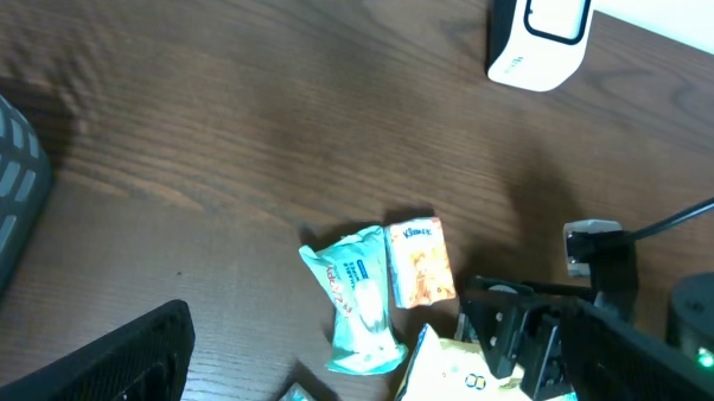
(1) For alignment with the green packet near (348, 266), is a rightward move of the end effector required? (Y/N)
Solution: N
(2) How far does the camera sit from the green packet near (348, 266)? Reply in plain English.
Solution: I'd estimate 31.6 cm.
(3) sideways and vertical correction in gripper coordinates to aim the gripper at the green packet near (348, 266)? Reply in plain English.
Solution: Move 2.0 cm to the left and 12.4 cm down.
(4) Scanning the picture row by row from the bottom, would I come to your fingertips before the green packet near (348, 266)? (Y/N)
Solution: Y.
